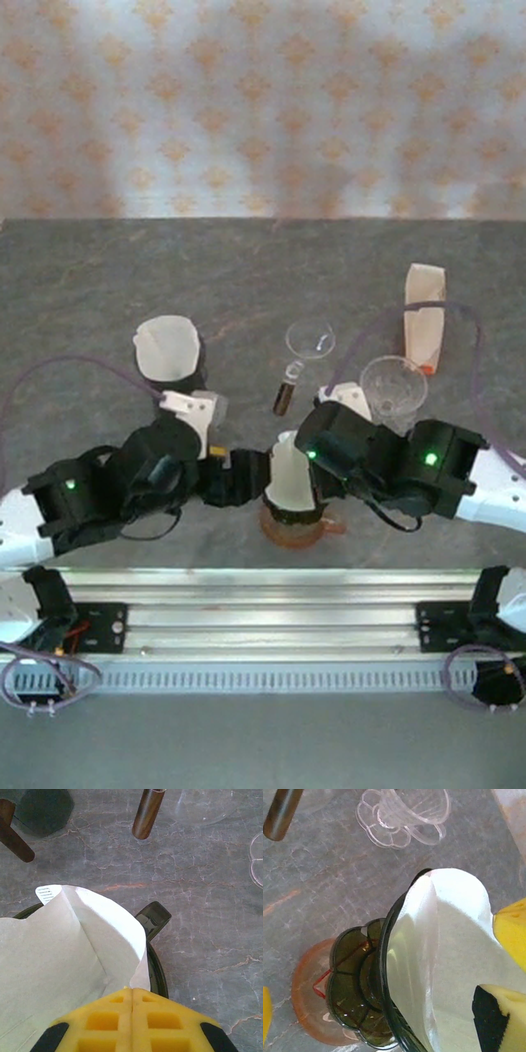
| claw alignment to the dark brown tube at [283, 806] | left 8.0 centimeters, then up 4.8 centimeters |
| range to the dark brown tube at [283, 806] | 23.3 centimeters |
